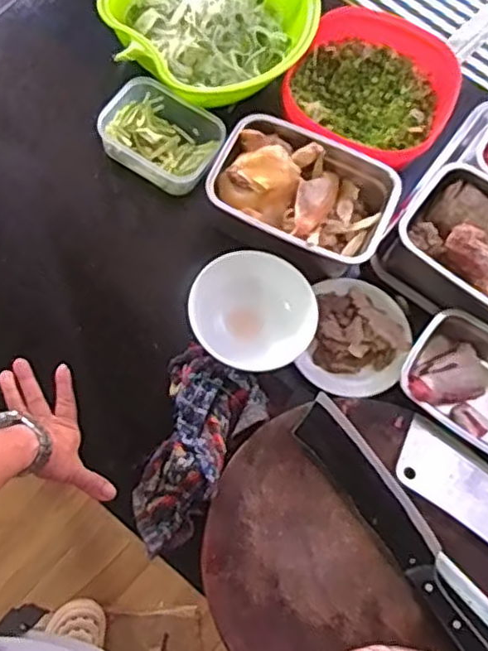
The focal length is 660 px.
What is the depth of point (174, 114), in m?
0.859
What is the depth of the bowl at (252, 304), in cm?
79.6
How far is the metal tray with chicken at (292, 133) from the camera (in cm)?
83.5
